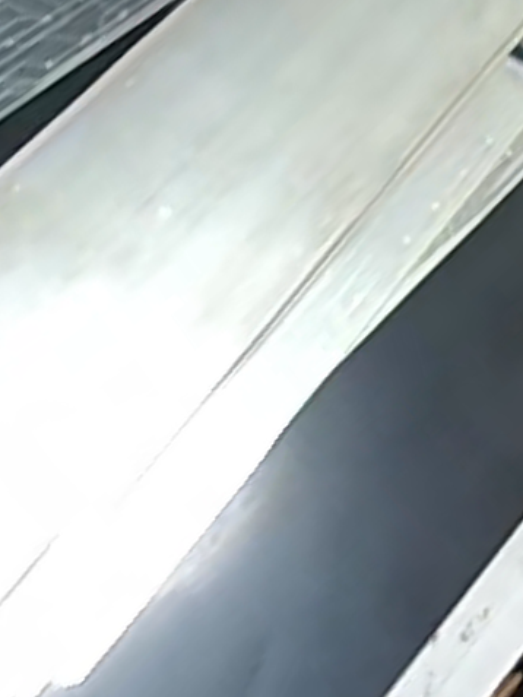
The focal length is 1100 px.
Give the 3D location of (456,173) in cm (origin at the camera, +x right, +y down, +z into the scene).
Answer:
(7.1, -6.4, 39.5)

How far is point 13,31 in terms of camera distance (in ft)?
1.40

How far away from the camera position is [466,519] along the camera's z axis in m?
0.35

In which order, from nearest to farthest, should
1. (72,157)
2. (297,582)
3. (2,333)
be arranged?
1. (297,582)
2. (2,333)
3. (72,157)

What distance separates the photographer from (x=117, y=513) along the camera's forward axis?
0.34 meters

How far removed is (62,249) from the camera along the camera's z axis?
1.239ft

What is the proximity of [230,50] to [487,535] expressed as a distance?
0.685 ft

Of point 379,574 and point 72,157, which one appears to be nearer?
point 379,574

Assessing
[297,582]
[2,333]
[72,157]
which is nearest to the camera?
[297,582]

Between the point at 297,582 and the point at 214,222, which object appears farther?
the point at 214,222

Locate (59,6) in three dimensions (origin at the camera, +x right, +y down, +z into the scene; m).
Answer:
(-0.080, -0.135, 0.436)

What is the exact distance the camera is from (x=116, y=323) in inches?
14.41

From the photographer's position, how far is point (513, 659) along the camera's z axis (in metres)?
0.32

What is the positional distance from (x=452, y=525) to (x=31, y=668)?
133mm

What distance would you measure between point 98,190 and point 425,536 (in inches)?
6.48

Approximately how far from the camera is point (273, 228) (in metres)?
0.38

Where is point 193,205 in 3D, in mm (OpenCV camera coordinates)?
(-24, -50, 385)

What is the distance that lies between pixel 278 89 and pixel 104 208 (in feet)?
0.28

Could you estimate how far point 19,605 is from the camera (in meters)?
0.32

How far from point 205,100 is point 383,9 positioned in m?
0.08

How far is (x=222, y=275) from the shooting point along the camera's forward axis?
1.226 ft

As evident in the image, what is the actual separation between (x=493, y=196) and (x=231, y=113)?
0.334 feet

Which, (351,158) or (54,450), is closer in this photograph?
(54,450)
